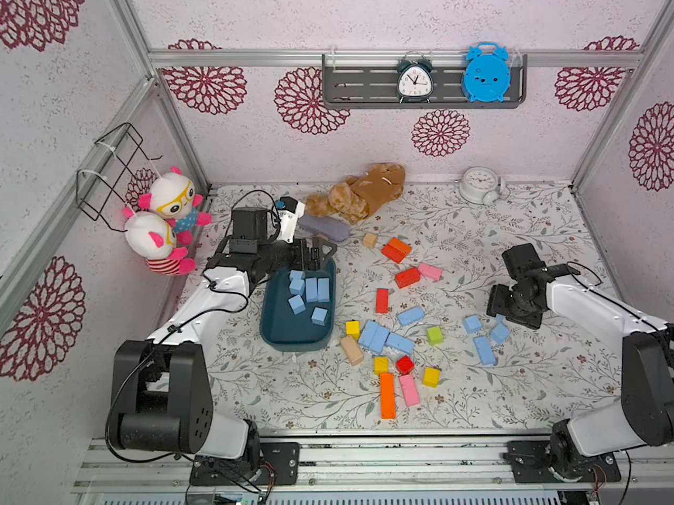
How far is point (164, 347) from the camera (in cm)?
45.8
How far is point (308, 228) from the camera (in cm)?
108.9
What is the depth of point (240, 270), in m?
0.615
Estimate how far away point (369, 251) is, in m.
1.081
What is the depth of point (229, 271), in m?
0.609
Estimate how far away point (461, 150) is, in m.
1.201
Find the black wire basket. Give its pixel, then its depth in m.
(111, 162), 0.801 m
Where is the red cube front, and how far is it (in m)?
(405, 365), 0.867 m
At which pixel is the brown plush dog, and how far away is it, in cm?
(354, 199), 105.9 cm
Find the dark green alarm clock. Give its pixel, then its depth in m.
(421, 86), 0.918 m
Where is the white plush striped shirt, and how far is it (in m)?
(149, 236), 0.843 m
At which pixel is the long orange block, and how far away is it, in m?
(387, 380), 0.858 m
